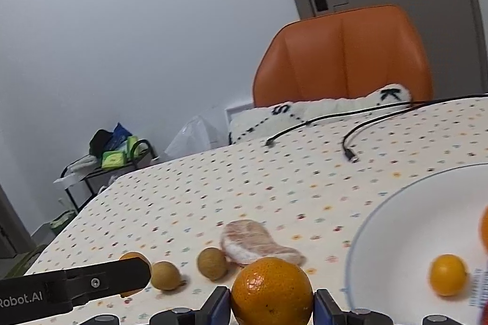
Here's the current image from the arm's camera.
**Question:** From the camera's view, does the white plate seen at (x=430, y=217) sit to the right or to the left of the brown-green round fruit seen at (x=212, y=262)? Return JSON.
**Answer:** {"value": "right"}

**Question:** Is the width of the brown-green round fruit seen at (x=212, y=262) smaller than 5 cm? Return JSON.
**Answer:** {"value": true}

